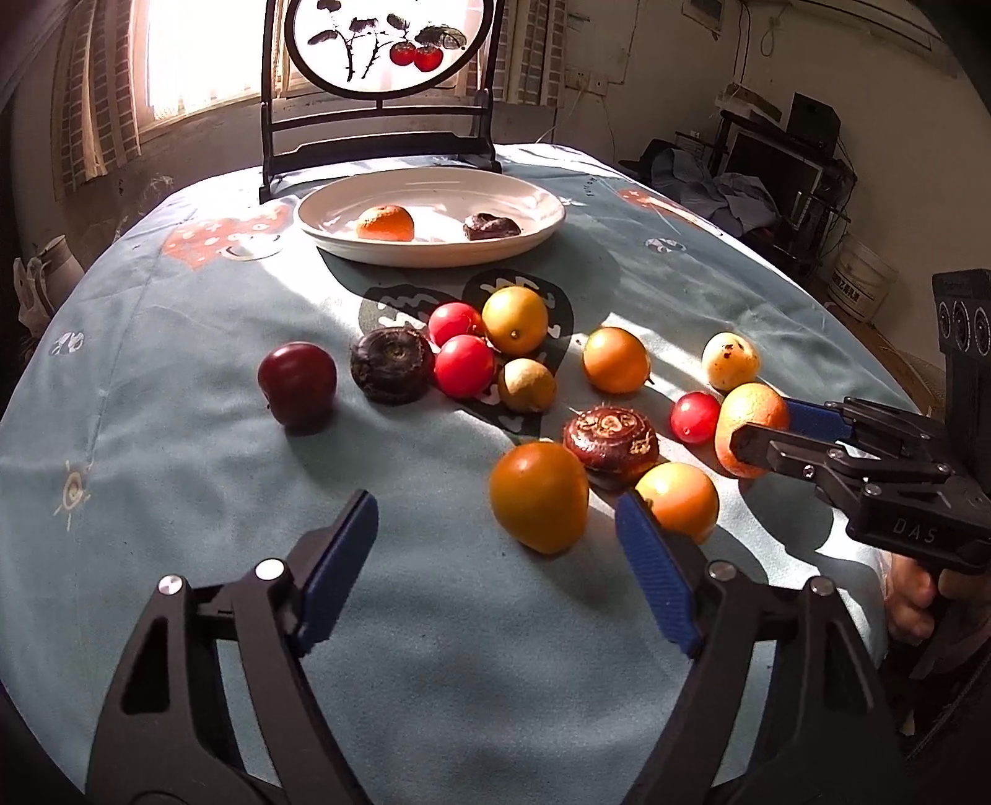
Would getting the white plate at pixel (438,197) to the smooth orange fruit at pixel (538,485) involve moving it closer to the camera or farther from the camera? closer
quick depth q: does the dark wrinkled fruit at pixel (394,359) need to go farther from the cam or closer to the cam to get to the white plate at pixel (438,197)? farther
Is the gripper opening of 0.7 inches wide enough to fit around the smooth orange fruit at pixel (538,485)? no
To reach the dark wrinkled fruit at pixel (394,359), which vertical direction in the picture must the white plate at pixel (438,197) travel? down
Which way does the smooth orange fruit at pixel (538,485) have to go in the picture to reach the dark wrinkled fruit at pixel (394,359)? Up or down? up
Is the dark wrinkled fruit at pixel (394,359) over 4 inches wide? no
